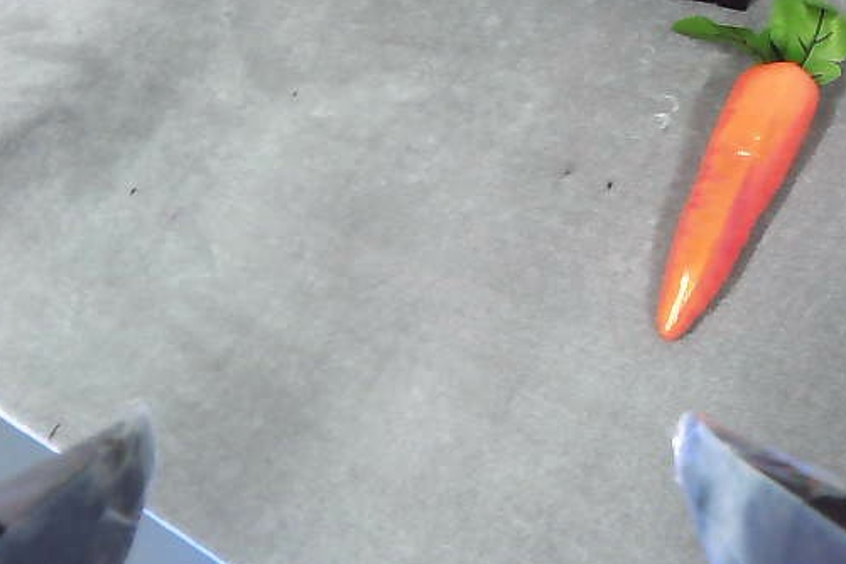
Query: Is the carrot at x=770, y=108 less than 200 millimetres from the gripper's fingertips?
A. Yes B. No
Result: B.
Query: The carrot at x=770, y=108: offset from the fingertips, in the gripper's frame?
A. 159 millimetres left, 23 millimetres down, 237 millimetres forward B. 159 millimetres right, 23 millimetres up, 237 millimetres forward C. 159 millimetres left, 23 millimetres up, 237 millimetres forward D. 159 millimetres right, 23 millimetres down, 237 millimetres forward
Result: B.
